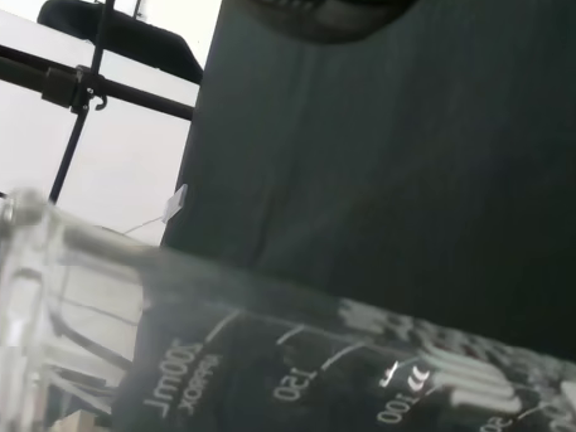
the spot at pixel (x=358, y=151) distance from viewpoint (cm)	27.1
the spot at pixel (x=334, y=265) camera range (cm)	25.8
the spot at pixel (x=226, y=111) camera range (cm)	50.0
